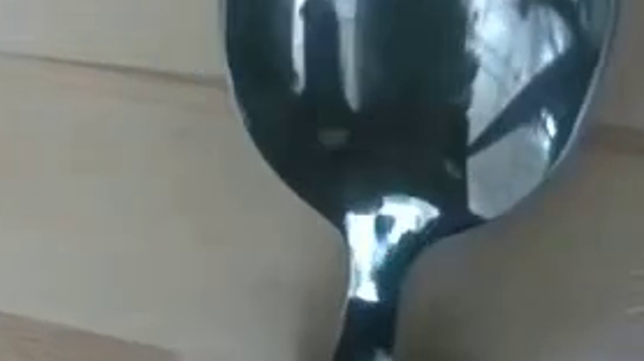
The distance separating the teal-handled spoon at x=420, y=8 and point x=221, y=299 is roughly 4.8 centimeters.
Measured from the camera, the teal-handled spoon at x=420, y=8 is 8.5 centimeters away.
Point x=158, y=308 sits 10.9 centimeters from the camera.
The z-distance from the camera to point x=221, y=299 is 10.6 centimeters.
